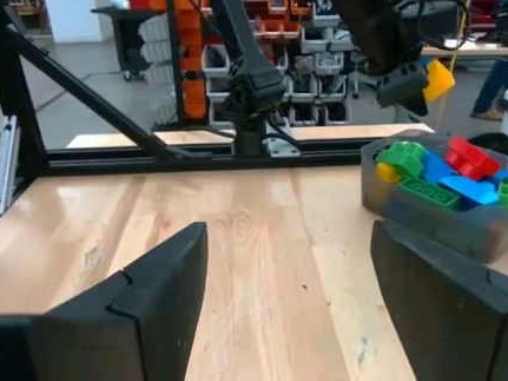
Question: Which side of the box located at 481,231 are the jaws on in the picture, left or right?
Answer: Left.

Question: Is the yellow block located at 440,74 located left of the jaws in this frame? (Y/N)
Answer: N.

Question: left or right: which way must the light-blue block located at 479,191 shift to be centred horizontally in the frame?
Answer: Left.

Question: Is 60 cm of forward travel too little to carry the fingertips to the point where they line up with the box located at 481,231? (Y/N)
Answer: N.

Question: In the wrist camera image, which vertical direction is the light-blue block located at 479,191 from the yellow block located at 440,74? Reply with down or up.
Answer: Down.

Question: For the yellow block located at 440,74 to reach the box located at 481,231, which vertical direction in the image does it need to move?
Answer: Down.

